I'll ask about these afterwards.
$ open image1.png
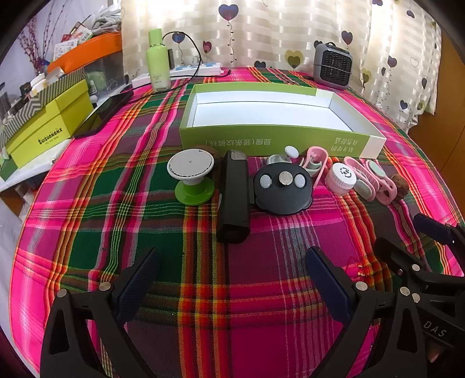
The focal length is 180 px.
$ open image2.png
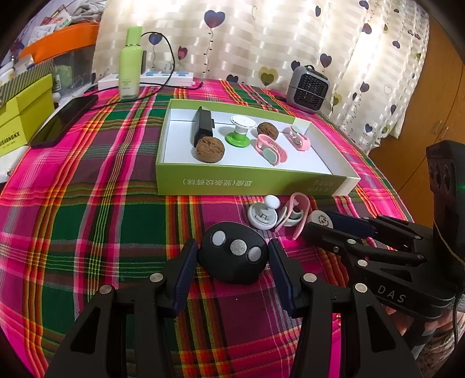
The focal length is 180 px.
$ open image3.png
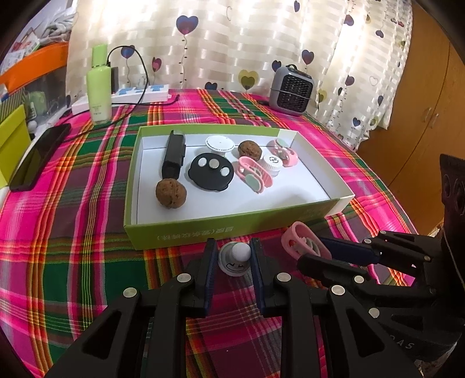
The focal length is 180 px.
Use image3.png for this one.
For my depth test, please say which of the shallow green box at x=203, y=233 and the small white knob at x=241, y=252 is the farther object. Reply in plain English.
The shallow green box is deeper.
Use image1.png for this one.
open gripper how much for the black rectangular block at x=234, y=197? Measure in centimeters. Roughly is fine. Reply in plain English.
2 centimeters, roughly.
